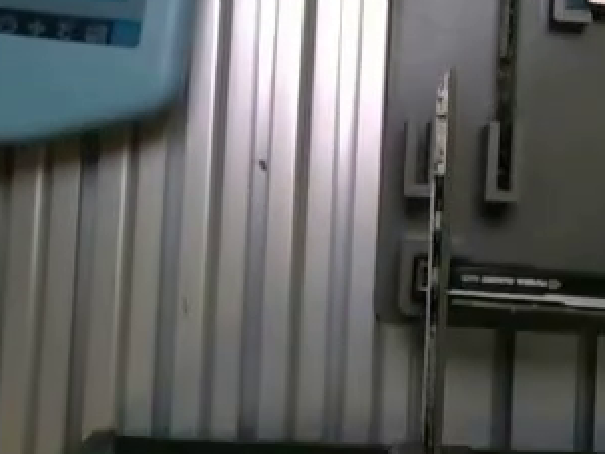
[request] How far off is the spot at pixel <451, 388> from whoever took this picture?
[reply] 37.5 centimeters from the camera.
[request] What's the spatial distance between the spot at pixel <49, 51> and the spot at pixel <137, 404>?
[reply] I get 16.6 centimeters.
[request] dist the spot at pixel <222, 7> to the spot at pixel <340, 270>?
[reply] Around 13.8 centimeters, point to point.
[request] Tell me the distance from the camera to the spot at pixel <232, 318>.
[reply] I'd estimate 38.0 centimeters.
